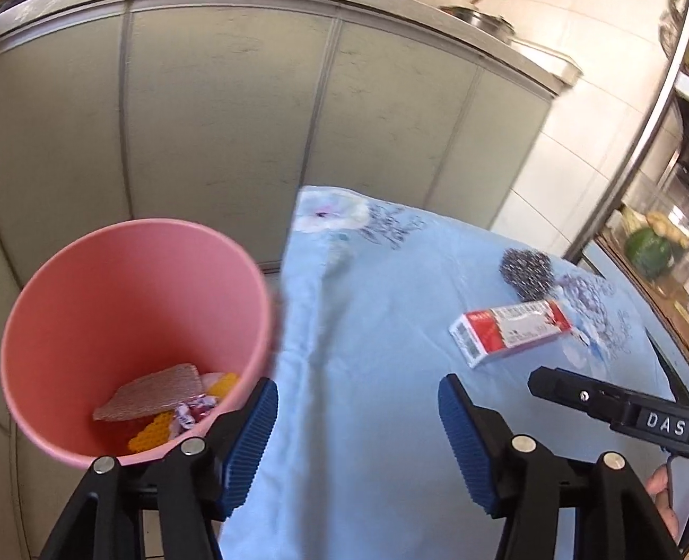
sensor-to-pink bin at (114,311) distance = 28.2 centimetres.
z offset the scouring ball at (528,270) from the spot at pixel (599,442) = 10.6 centimetres.
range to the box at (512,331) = 24.9 centimetres.
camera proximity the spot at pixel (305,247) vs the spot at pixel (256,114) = The spot at pixel (305,247).
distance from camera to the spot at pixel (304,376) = 19.5 centimetres.
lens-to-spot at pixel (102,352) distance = 27.7 centimetres.
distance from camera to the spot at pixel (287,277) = 26.9 centimetres.
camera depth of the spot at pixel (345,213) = 33.5 centimetres.
